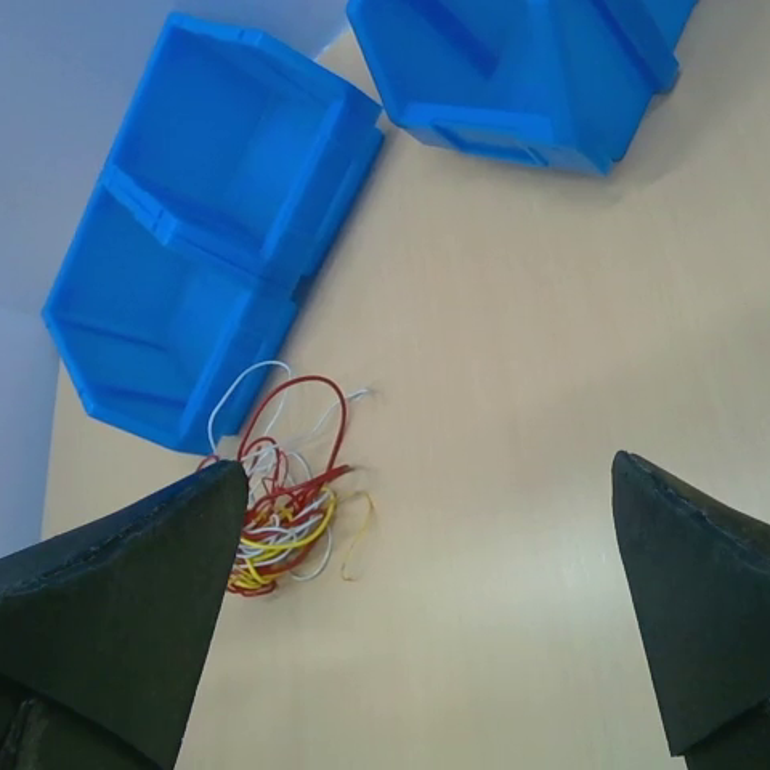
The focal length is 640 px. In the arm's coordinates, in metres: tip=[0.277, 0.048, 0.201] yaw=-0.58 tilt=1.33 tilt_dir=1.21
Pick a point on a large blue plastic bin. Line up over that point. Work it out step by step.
Large blue plastic bin: at (547, 84)
Going straight down, the gripper lands at: (707, 544)
Error right in the image ≈ -0.005 m
Error up in the image ≈ 0.192 m
Image right, in the arm's axes = (cos(yaw), sin(yaw)) = (cos(-0.58), sin(-0.58)) = (0.836, -0.548)
Image up, in the arm's axes = (-sin(yaw), cos(yaw)) = (0.548, 0.836)
Move = error right × image right + error up × image up = -0.005 × (0.836, -0.548) + 0.192 × (0.548, 0.836) = (0.101, 0.163) m
New position = tip + move = (0.277, 0.048) + (0.101, 0.163) = (0.378, 0.211) m
Length of the move = √(0.101² + 0.163²) = 0.192 m
Lined up before moving (within 0.02 m)? 0.192 ≥ 0.02, so no
